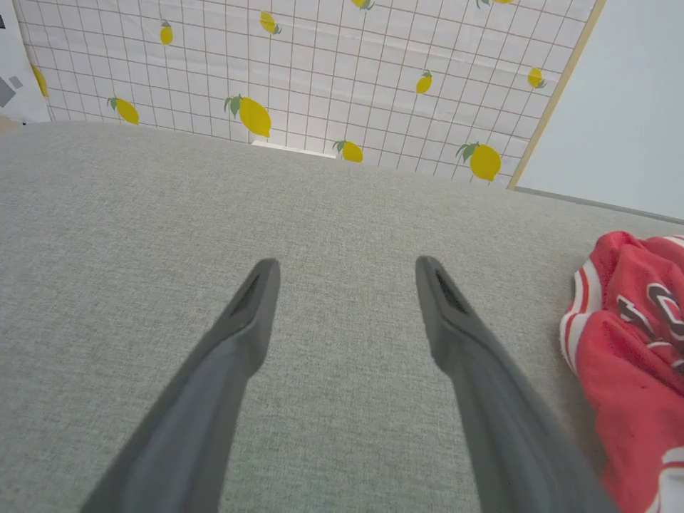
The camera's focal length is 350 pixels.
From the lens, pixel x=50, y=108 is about 87.7cm away.
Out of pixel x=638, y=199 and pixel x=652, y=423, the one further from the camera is pixel x=638, y=199.
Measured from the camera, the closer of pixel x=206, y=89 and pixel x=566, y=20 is pixel x=566, y=20.
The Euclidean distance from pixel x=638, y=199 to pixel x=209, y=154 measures 132.1cm.
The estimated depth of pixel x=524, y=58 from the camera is 71.9cm.
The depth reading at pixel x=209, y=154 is 34.4cm.
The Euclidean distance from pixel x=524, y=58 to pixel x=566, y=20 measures 9.8cm.
